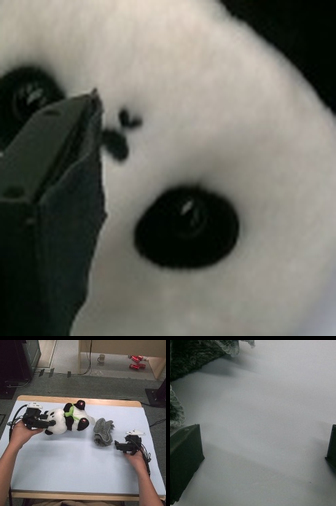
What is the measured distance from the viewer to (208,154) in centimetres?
15.3

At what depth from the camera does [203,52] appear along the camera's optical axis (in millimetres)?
148

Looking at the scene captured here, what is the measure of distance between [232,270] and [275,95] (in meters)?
0.05

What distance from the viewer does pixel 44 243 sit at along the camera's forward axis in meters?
0.07

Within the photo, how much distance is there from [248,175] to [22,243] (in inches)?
3.69

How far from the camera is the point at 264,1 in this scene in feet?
0.55

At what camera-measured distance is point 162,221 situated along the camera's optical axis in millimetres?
159

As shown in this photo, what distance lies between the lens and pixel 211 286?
166 mm

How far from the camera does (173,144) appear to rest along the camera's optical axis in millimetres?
151

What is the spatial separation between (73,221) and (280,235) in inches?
3.66

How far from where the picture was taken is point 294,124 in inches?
6.13

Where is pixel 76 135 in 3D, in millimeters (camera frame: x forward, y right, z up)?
(90, -14, 5)

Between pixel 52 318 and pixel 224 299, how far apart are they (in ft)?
0.32

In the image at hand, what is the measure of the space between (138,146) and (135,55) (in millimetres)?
23

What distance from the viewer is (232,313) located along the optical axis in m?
0.17

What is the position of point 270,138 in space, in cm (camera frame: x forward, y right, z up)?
(15.4, 2.7, 0.8)

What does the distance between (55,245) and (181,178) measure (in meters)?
0.08

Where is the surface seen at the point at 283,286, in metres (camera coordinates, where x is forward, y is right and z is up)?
(0.168, 0.033, -0.033)
